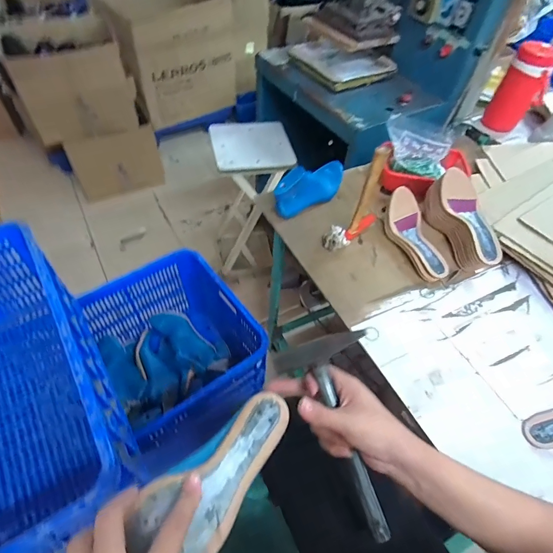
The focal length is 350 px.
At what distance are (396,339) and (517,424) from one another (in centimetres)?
23.9

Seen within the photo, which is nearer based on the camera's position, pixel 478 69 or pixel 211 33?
pixel 478 69

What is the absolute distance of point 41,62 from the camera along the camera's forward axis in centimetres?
161.2

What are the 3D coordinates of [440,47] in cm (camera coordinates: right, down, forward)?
(52.2, -72.5, 119.9)

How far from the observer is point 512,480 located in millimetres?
552

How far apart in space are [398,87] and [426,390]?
118.5 centimetres

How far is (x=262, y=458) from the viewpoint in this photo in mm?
347

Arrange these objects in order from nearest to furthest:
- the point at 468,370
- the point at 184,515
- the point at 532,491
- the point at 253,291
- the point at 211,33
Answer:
the point at 184,515 < the point at 532,491 < the point at 468,370 < the point at 253,291 < the point at 211,33

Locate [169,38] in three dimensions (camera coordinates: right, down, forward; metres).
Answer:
(-0.616, -1.360, 2.114)

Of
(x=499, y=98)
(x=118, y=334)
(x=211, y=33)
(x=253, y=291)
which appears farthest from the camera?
(x=211, y=33)

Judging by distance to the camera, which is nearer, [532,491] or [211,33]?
[532,491]

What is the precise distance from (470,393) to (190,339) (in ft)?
2.41

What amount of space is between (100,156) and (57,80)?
394 millimetres

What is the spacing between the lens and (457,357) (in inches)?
26.54

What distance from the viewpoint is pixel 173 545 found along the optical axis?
0.25 meters

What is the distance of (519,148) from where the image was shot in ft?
4.06

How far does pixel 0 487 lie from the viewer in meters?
0.62

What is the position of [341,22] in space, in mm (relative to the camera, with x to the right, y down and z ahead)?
(223, -873, 1296)

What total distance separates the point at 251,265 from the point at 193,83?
4.535ft

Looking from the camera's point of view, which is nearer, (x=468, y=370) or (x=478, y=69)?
(x=468, y=370)

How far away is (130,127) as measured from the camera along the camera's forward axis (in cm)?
200.1

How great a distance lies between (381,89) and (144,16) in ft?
4.67

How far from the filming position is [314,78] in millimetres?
1286
